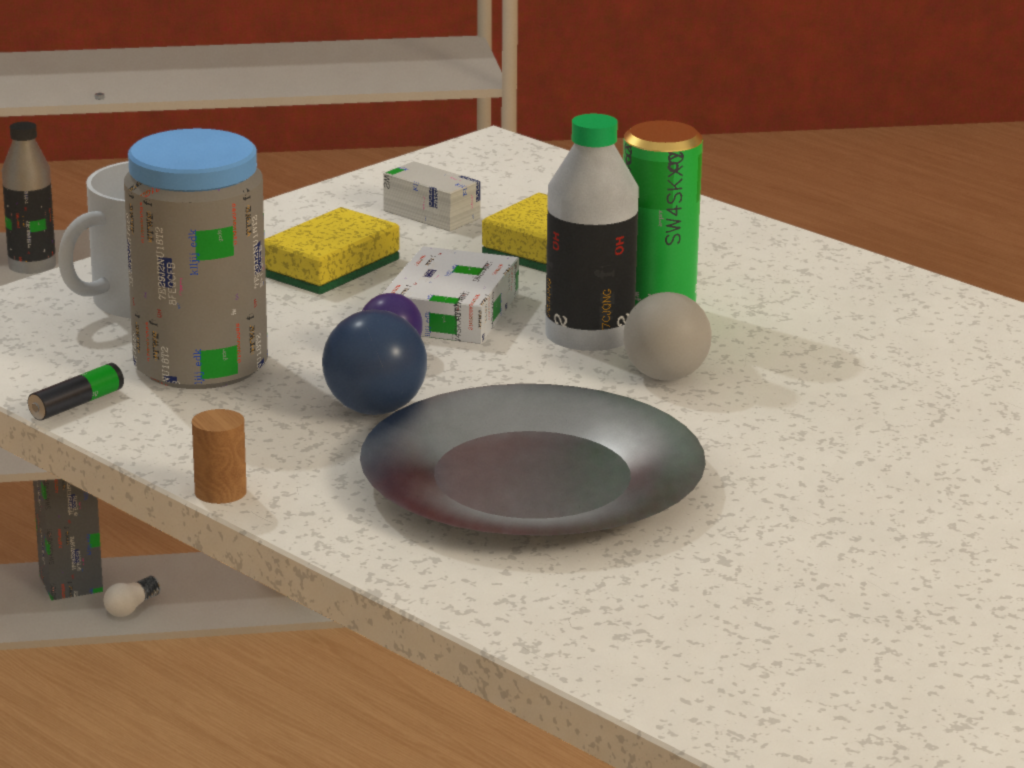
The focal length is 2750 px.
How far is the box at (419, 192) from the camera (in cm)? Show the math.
Physical size ≈ 7.7 cm
Edge pixels: (383, 181), (479, 210)
Size in pixels = sqrt((479 - 383)^2 + (210 - 181)^2) = 100 px
Distance from the camera = focal length * physical size / size in pixels = 2750 * 7.7 / 100 = 211.8 cm
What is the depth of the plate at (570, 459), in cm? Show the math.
Physical size ≈ 20.7 cm
Edge pixels: (360, 459), (704, 459)
Size in pixels = 704 - 360 = 344 px
Distance from the camera = focal length * physical size / size in pixels = 2750 * 20.7 / 344 = 165.5 cm
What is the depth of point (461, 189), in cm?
203.5
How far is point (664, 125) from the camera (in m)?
1.85
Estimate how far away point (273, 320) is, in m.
1.89
